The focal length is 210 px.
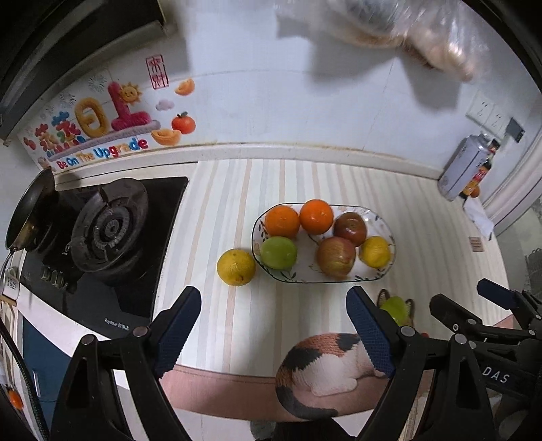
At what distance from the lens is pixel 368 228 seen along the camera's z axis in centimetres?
39.7

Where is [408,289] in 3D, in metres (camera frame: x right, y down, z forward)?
(0.272, 0.118, 0.341)

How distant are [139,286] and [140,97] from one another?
0.412 meters

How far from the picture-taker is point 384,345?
6.5 centimetres

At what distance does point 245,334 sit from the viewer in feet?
1.007

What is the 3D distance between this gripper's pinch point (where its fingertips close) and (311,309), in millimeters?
232

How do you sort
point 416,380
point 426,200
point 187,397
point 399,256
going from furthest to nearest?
point 426,200 → point 399,256 → point 187,397 → point 416,380

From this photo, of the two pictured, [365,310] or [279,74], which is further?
[279,74]

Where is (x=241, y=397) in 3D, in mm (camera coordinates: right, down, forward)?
(-50, 268, 251)

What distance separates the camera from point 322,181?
47.2cm

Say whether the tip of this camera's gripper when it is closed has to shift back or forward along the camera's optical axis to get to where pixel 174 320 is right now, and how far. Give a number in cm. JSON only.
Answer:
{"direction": "back", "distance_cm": 5.2}

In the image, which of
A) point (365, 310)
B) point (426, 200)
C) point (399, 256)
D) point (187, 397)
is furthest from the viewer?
point (426, 200)

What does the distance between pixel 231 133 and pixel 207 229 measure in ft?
0.771

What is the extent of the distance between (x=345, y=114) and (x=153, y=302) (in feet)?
1.797

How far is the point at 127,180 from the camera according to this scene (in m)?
0.407

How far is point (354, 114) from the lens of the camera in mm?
384

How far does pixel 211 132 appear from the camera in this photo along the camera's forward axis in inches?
17.42

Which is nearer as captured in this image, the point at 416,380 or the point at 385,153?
the point at 416,380

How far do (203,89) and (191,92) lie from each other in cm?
2.7

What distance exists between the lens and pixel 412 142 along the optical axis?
0.420 metres

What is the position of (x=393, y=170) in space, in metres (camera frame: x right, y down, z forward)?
(0.344, -0.171, 0.502)

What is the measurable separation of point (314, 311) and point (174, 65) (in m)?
0.534

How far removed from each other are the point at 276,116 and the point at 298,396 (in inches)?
21.15

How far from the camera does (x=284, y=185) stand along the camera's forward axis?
464 mm

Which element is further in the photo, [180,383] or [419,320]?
[419,320]

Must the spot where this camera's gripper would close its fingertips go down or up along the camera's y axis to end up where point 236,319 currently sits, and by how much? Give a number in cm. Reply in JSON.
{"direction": "down", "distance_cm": 11.3}

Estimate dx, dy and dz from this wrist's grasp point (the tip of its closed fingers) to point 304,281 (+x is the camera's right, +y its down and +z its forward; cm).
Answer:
(5.2, 4.8, 20.0)
